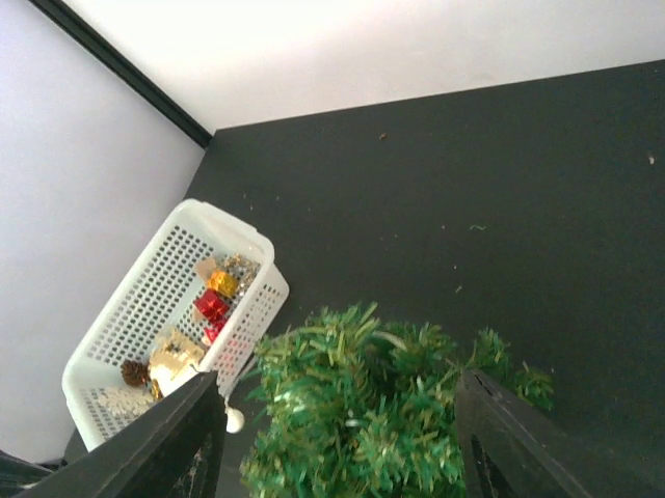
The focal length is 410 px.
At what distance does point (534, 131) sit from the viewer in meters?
0.513

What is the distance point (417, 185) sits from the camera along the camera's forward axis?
1.871 ft

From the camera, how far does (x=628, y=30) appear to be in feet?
1.490

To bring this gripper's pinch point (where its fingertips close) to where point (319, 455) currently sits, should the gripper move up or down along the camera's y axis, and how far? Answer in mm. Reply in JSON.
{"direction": "down", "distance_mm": 60}

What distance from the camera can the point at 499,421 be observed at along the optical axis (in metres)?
0.070

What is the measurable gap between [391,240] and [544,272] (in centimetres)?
19.3

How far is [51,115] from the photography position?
2.336ft

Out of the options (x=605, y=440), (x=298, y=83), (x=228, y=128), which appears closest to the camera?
(x=605, y=440)

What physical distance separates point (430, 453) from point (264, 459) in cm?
7.8

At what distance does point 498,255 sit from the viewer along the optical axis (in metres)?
0.468

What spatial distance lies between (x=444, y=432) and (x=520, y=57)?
0.514 m

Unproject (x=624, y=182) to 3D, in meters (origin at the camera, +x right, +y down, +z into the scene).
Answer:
(0.319, -0.074, 0.432)

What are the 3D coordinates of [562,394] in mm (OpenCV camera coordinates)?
(220, 136, 378)

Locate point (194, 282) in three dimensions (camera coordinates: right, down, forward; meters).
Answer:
(-0.231, 0.056, 0.702)

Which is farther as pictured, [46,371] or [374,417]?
[46,371]

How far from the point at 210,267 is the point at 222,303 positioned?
3.50 inches

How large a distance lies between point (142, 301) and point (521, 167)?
1.963ft

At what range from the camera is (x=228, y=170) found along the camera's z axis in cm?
83.1

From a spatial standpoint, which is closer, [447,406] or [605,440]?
[447,406]

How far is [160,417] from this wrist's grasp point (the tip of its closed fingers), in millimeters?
42

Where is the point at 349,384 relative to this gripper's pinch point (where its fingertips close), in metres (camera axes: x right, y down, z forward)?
(0.009, 0.038, 0.121)

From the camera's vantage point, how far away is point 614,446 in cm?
34.3

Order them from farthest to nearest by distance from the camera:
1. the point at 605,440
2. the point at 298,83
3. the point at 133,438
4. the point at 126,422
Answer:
the point at 298,83 > the point at 126,422 > the point at 605,440 > the point at 133,438

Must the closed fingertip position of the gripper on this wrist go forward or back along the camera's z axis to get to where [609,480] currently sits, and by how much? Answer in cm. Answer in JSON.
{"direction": "back", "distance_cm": 4.5}

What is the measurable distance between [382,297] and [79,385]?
47.6 centimetres

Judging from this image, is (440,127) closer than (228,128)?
Yes

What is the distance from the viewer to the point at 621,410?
13.83 inches
